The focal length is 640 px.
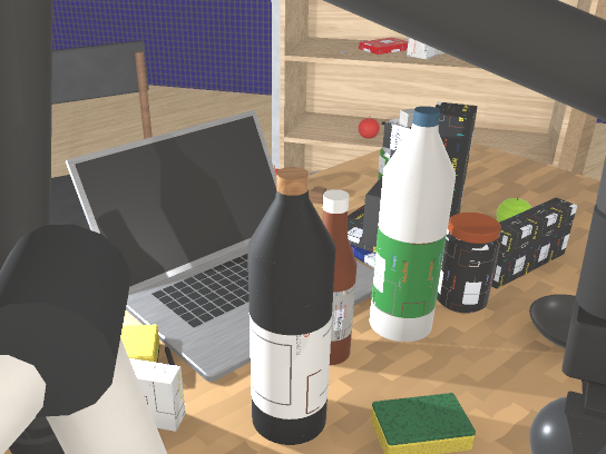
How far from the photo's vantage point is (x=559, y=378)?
0.820 metres

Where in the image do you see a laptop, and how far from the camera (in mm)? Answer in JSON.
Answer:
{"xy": [188, 232], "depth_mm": 1017}

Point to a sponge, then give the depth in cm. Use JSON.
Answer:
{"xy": [421, 426], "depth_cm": 69.8}

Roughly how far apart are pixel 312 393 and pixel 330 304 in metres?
0.107

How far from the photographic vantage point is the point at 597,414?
1.392 ft

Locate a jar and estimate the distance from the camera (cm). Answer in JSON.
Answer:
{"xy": [469, 262], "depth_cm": 89.6}

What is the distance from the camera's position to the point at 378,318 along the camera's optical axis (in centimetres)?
88.3

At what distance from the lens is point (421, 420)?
0.707 m

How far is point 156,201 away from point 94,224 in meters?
0.108

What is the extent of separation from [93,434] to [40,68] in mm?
304

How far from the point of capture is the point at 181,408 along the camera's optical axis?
725 mm

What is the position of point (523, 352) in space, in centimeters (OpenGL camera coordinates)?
(29.4, -16.9, -86.6)

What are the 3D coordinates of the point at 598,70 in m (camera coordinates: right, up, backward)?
(0.162, 0.086, -0.368)

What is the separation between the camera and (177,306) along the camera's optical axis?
0.916 meters

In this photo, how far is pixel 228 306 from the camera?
0.919 meters

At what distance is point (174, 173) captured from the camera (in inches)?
39.88
